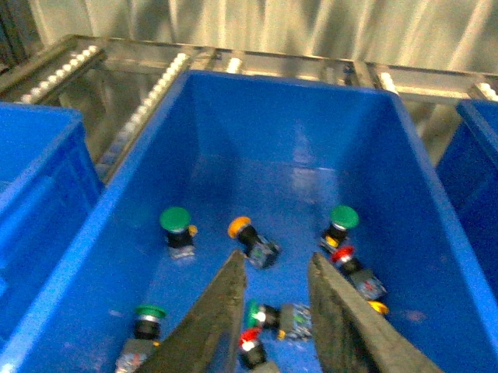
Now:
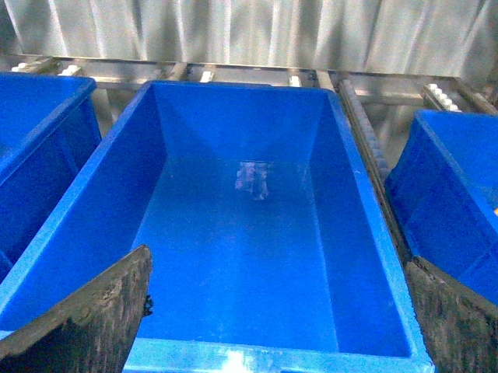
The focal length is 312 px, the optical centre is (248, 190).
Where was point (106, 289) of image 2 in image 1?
on the gripper
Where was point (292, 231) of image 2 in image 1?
hidden
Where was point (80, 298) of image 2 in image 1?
on the gripper
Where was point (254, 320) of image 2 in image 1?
out of view
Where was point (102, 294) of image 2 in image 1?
on the gripper
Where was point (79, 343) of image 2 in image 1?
on the gripper
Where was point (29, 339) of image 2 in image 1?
on the gripper
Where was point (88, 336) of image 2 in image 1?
on the gripper
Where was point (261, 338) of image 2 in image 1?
out of view
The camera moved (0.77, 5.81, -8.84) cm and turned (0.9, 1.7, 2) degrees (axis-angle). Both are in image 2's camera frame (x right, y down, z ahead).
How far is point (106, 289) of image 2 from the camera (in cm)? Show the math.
Same point in image 1: it moves with the camera, so can't triangulate
Depth by eye ≈ 7.7 cm
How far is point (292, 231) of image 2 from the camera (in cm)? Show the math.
Same point in image 1: hidden, so can't triangulate
Depth by eye ≈ 54.3 cm
